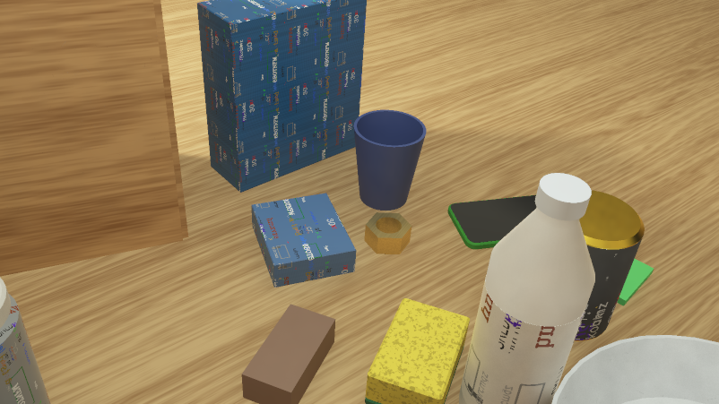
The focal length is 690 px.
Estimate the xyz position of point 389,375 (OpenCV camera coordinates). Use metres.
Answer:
(0.022, 0.125, 0.492)

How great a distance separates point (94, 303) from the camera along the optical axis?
0.58 metres

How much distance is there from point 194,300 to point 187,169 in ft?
0.66

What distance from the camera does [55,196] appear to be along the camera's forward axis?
1.890 ft

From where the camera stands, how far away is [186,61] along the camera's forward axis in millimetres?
956

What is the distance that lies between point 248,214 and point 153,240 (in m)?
0.10

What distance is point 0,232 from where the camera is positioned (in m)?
0.58

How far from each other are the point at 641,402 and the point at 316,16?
44.6 cm

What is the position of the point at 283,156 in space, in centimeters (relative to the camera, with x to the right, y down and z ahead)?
(-8.1, -4.9, 73.2)

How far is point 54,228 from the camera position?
1.947 ft

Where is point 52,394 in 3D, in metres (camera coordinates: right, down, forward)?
(-0.225, 0.141, 0.506)

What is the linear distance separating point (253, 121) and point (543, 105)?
1.396 ft

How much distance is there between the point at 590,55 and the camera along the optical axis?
1055mm

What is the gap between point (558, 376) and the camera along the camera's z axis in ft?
1.52

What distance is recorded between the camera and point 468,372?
1.612 feet

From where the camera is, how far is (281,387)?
48.9 cm

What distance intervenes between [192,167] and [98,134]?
0.19 m
